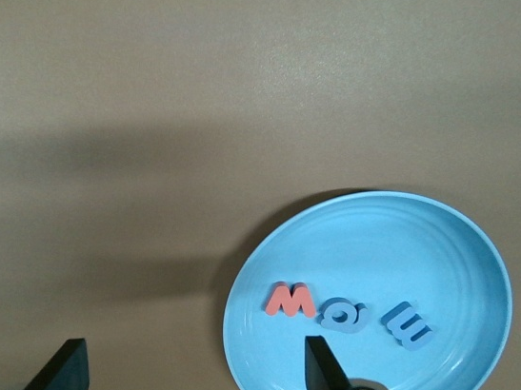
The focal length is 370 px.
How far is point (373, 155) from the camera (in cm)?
24.1
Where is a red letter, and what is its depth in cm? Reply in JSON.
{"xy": [281, 299], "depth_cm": 25.8}
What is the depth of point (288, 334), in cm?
27.1
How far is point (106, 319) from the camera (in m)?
0.275
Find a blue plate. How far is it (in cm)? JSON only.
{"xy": [378, 249], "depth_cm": 25.5}
